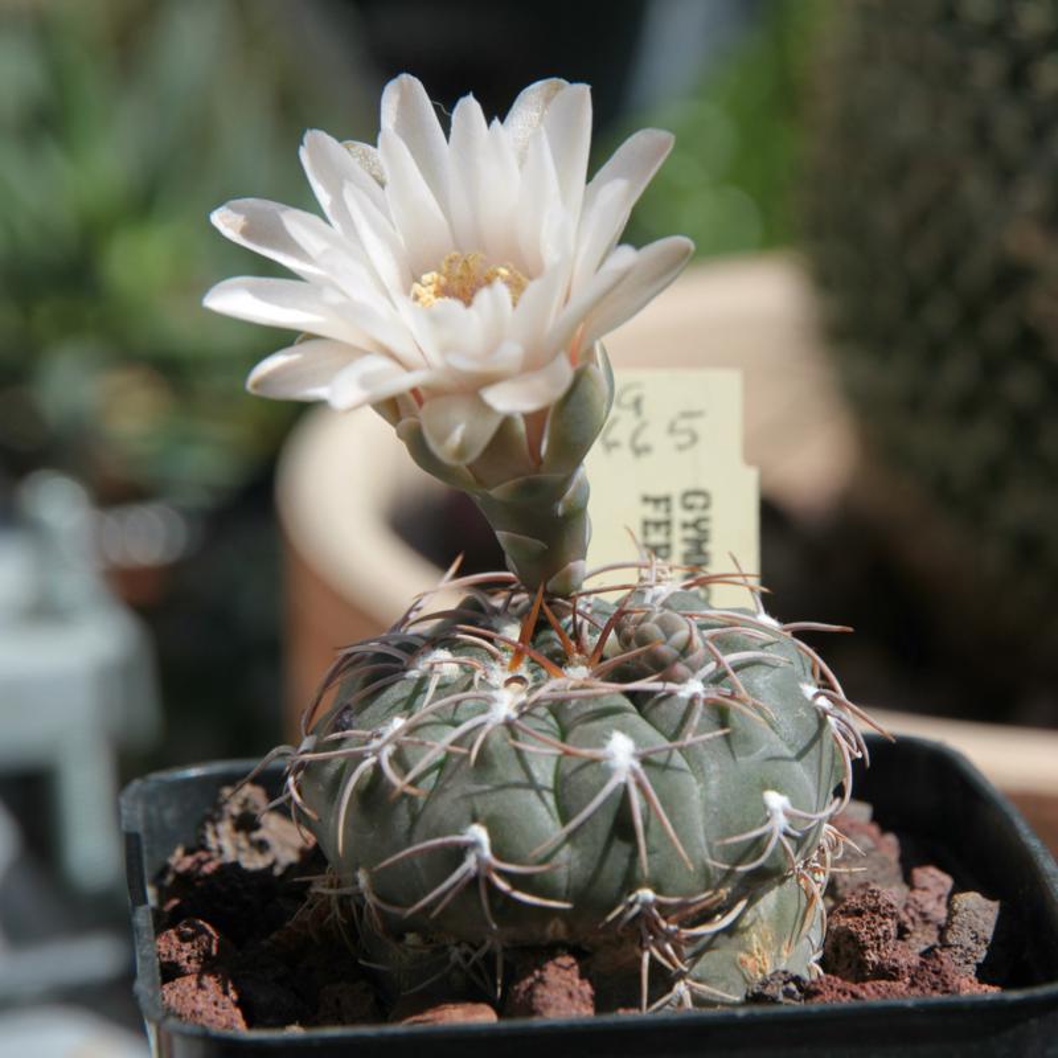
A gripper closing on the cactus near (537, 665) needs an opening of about 45 mm.
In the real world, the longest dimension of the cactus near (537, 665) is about 87 mm.
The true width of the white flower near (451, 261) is 43 mm.
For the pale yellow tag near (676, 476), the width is 19 mm.
